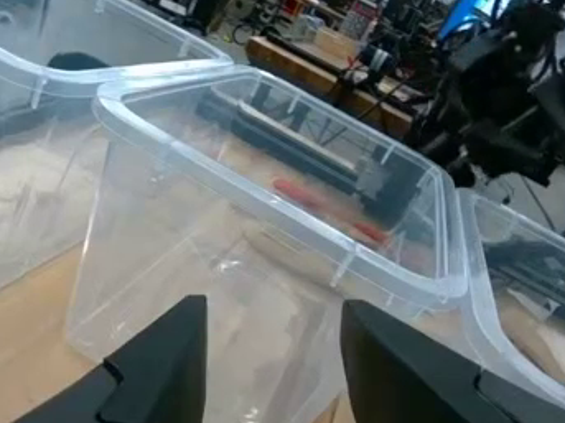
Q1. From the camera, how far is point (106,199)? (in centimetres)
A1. 23.9 cm.

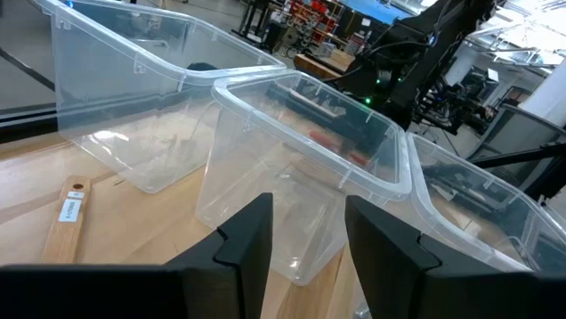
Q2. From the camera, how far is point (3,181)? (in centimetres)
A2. 26.5 cm.

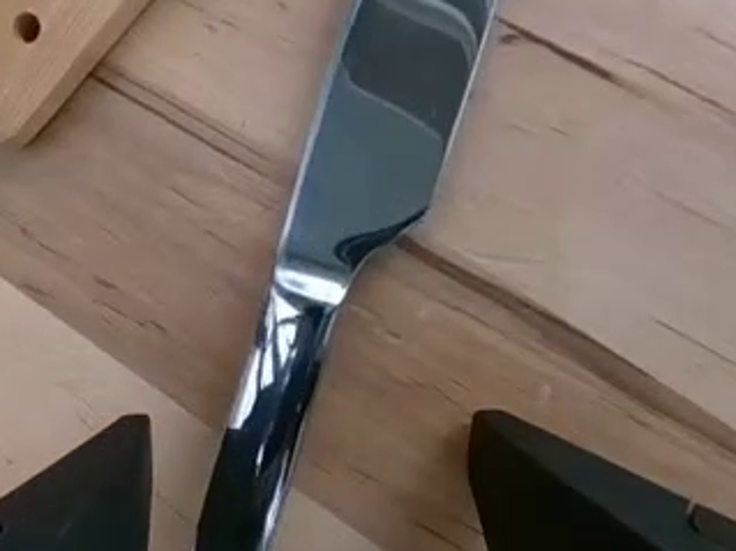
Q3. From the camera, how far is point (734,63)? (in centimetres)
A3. 10.4 cm.

